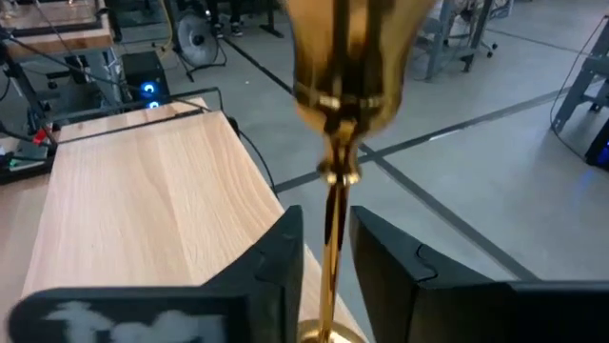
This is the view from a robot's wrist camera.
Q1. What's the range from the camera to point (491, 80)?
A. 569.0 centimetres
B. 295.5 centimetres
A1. B

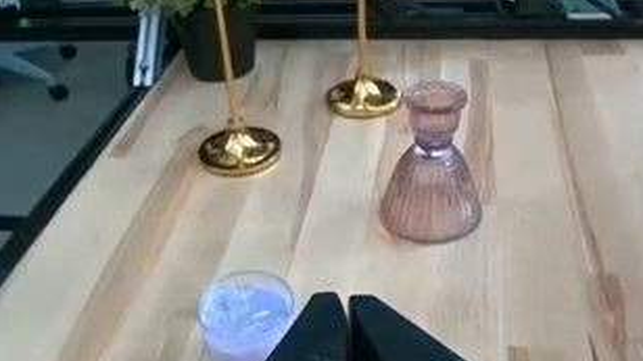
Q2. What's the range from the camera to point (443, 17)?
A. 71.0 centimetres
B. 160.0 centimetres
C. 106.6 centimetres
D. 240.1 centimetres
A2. A

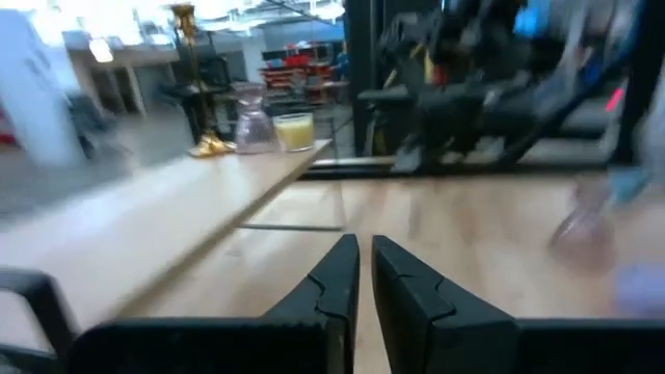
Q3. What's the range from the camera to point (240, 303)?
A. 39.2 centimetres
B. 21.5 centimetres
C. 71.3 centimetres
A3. A

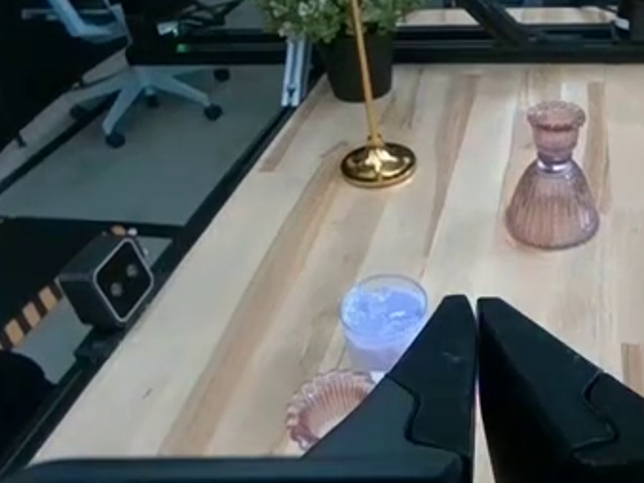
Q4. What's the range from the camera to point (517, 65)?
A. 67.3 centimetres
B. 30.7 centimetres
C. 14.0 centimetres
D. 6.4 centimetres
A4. A

